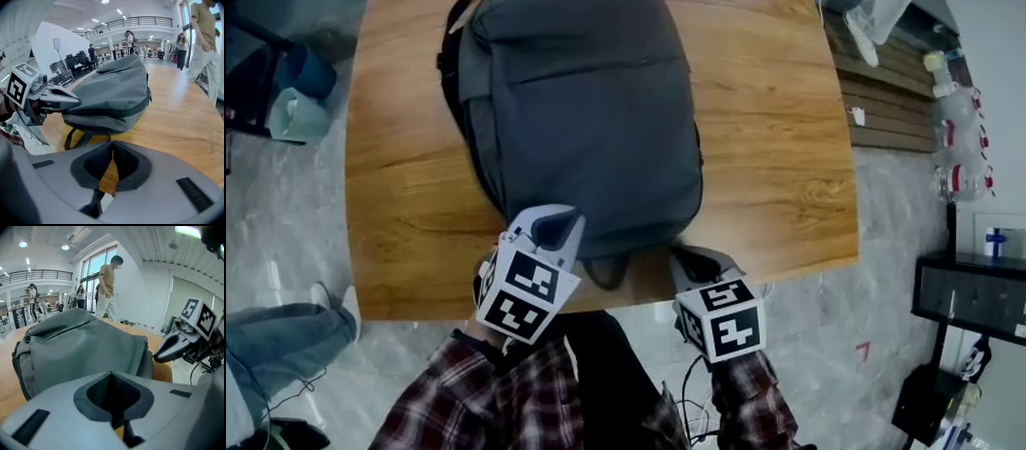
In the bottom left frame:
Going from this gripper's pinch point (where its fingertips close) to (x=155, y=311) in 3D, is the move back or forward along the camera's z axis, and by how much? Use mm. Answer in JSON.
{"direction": "forward", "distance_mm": 1928}

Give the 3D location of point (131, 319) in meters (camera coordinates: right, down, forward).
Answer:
(0.803, -0.768, 2.617)

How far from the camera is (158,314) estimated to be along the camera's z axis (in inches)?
78.64

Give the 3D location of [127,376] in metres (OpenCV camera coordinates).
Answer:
(0.023, 0.055, 0.086)

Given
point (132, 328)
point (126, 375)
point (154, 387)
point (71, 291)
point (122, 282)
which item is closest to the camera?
point (154, 387)

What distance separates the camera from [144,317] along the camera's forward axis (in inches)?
91.06

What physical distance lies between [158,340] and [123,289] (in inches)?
109.30

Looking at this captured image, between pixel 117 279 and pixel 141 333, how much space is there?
3.074 meters

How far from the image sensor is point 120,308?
8.941 ft

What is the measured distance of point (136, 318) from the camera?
2.503 metres

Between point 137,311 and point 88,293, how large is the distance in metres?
3.604

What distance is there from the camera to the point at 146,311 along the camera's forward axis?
2197mm

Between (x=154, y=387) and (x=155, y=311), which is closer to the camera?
(x=154, y=387)

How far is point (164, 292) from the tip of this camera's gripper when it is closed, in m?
2.838

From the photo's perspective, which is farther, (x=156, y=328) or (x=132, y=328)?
(x=156, y=328)

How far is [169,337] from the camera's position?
6.54 inches

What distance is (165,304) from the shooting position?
1.766m

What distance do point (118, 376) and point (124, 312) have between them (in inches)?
112.83

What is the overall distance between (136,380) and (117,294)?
3.167 meters

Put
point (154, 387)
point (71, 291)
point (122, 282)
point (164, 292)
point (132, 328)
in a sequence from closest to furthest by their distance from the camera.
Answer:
point (154, 387), point (132, 328), point (164, 292), point (122, 282), point (71, 291)

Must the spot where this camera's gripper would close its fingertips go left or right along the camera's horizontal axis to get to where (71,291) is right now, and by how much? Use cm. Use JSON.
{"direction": "left", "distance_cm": 316.7}

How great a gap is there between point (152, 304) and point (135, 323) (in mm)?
966

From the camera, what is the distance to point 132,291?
219.7cm

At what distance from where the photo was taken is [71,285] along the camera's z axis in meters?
3.904

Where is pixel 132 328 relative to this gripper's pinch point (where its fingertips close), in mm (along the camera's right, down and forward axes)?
(173, -143, 467)

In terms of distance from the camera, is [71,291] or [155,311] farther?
[71,291]

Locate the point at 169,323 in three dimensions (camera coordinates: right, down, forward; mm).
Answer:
(1997, -517, 1877)
